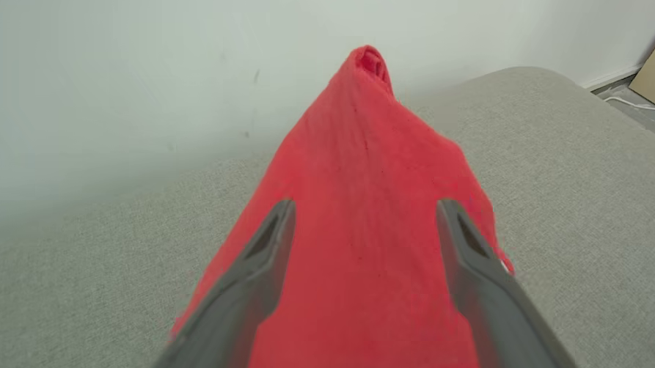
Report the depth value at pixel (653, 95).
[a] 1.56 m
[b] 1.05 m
[b]
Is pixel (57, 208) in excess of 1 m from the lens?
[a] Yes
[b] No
[b]
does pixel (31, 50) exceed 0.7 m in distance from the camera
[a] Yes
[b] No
[b]
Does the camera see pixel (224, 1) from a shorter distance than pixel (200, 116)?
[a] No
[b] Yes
[b]
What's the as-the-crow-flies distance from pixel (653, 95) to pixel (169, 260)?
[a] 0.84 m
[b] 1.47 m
[b]
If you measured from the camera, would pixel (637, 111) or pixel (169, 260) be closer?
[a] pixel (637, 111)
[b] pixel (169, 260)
[b]
